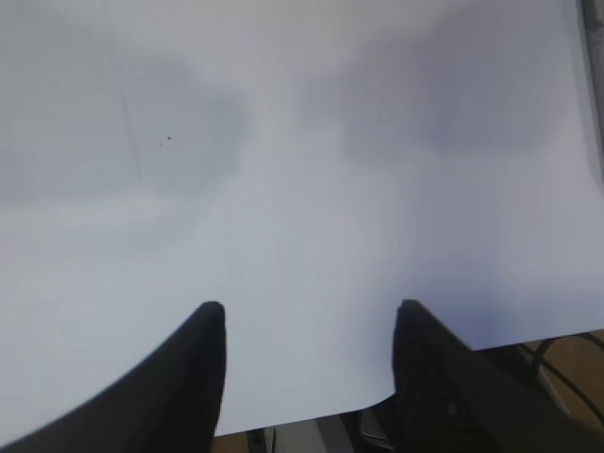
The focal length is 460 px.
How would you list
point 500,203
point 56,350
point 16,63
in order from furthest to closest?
point 500,203 → point 56,350 → point 16,63

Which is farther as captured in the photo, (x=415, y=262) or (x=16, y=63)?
(x=415, y=262)

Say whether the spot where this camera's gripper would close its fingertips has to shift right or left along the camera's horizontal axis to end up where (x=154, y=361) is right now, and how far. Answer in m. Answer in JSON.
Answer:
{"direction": "left", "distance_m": 0.030}

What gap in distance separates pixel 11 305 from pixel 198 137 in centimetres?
11.7

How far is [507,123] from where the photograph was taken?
0.795 ft

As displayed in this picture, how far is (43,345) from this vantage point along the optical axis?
223 mm

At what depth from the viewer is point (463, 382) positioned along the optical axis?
3.17 inches

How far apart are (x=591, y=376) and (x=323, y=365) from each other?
221 mm

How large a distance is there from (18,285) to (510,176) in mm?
250

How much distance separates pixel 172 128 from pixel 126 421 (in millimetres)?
166

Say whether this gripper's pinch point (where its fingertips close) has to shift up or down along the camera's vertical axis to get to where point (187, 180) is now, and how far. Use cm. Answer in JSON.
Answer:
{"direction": "up", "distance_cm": 5.0}

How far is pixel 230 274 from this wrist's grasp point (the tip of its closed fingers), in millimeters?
120

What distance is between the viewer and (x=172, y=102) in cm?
21.3

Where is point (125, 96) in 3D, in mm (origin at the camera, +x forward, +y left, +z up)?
(210, 79, 51)

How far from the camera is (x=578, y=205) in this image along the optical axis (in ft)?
0.851

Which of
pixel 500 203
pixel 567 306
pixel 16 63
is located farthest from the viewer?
pixel 567 306

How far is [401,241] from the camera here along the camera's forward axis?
0.805 ft

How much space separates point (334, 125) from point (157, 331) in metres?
0.135

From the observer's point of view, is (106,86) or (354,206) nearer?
(106,86)

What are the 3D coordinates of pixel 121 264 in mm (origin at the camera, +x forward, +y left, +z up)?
(223, 86, -26)

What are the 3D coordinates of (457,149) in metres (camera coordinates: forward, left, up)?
(0.241, -0.080, 0.032)

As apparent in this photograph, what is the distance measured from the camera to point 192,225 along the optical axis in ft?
0.739

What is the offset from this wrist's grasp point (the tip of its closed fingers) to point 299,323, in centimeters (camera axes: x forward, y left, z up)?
(12.5, 0.4, -2.4)

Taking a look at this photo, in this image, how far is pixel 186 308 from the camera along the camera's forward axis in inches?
9.14

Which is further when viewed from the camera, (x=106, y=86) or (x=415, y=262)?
(x=415, y=262)

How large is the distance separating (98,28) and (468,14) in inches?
6.77

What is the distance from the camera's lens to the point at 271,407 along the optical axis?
25.1 cm
